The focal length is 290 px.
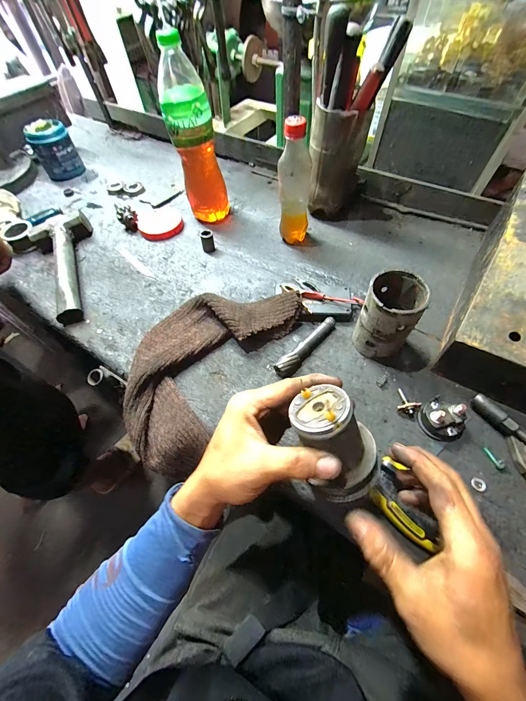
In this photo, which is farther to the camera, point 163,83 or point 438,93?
point 438,93

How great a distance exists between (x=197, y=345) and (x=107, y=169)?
66.8 cm

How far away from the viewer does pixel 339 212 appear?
1.939 ft

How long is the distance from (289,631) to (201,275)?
567mm

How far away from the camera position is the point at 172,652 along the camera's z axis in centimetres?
40.6

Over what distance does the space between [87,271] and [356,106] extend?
54.4 centimetres

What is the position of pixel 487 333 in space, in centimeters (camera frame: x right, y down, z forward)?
(25.3, -1.9, 32.8)

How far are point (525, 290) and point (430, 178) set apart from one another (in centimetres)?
38.2

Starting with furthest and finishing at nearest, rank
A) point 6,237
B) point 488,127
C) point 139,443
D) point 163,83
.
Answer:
point 6,237 > point 488,127 > point 163,83 > point 139,443

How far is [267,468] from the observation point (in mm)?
225

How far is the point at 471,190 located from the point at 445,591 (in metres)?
0.653

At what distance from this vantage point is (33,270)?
0.592m

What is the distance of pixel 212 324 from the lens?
0.459 m

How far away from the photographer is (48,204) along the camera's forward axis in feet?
2.236

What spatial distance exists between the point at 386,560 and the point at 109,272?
60.4 centimetres

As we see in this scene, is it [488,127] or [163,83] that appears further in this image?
[488,127]

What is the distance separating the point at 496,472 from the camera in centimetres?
32.6

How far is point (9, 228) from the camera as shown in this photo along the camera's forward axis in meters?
0.623

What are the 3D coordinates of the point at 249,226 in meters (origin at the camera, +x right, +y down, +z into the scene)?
(-0.029, -0.258, 0.604)

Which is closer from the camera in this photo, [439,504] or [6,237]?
[439,504]

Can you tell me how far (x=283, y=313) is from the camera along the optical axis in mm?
431

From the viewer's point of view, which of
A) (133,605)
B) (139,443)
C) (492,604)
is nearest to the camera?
(492,604)

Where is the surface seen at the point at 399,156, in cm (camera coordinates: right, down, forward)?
(27.9, -39.8, 59.5)
